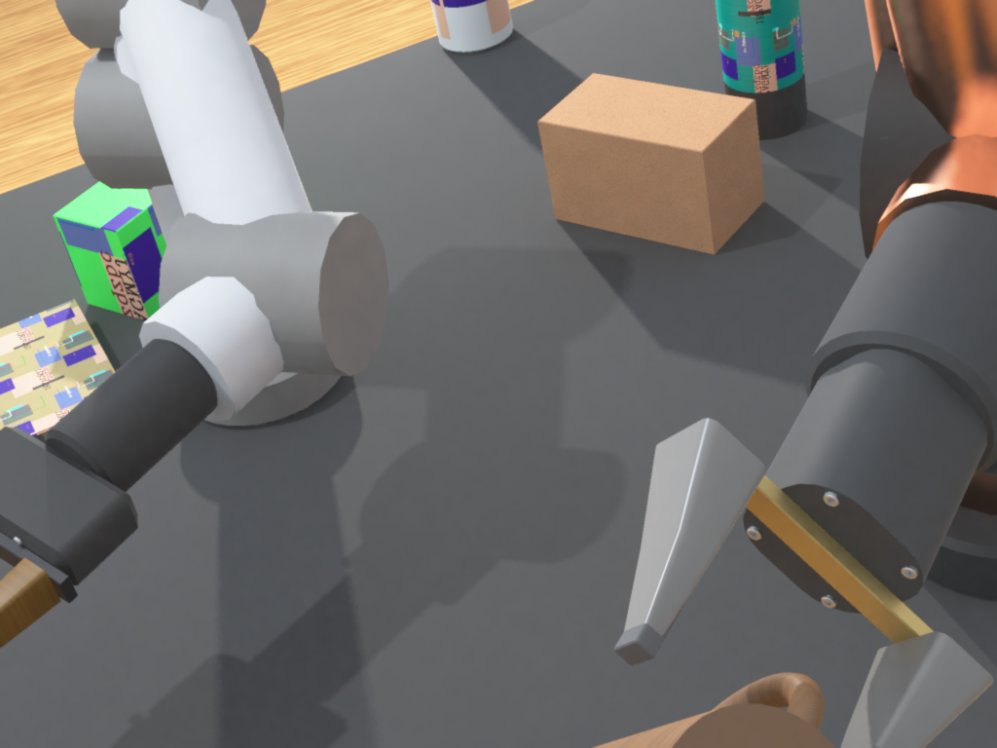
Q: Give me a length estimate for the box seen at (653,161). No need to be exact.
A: About 16 cm
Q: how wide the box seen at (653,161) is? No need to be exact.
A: About 11 cm
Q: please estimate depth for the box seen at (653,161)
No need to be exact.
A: About 111 cm
